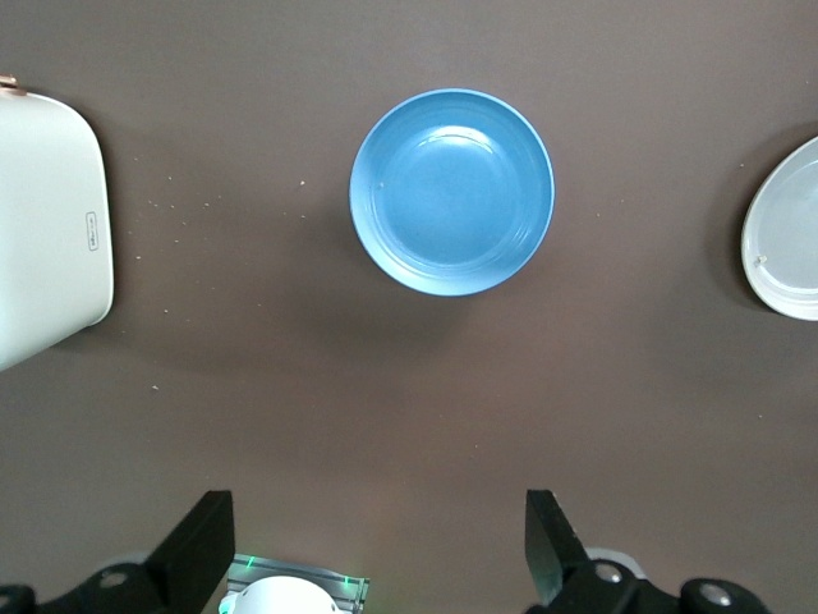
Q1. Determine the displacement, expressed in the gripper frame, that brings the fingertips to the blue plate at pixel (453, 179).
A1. right: 1.9 inches, up: 6.5 inches, forward: 13.6 inches

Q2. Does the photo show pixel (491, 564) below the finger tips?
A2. yes

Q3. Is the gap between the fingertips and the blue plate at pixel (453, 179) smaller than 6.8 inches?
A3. no

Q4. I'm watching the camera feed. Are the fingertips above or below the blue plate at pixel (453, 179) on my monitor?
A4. below

